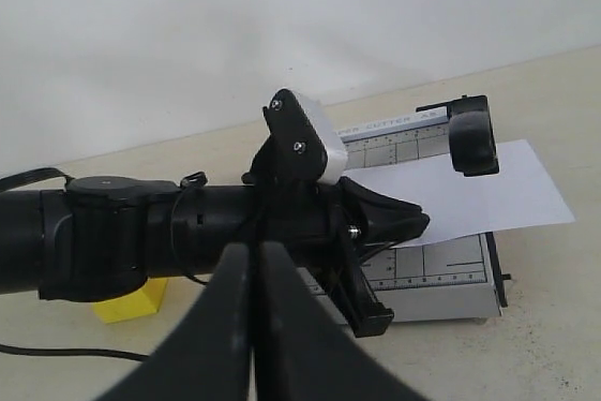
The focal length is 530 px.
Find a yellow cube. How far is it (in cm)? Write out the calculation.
Position in the image: (140, 303)
Edges: (101, 318), (164, 291)
Size in pixels = √((164 - 101)² + (318 - 291)²) = 69 px
Physical size ≈ 6.5 cm
Distance = focal length × physical size / size in pixels = 530 × 6.5 / 69 = 49.9 cm
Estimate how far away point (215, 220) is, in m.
0.303
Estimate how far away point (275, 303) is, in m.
0.089
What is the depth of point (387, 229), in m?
0.323
